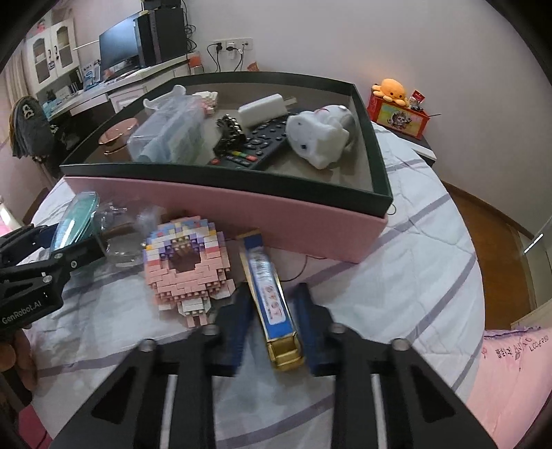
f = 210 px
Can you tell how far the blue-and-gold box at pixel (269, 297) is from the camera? Estimated at 106 mm.
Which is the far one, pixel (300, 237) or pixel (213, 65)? I'd go with pixel (213, 65).
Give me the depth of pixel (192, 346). I'd estimate 67 mm.
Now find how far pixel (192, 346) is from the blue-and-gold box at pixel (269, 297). Estimated: 49 mm.
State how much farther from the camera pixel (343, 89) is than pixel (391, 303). That's about 110 mm.
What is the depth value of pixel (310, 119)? Maybe 151 mm.
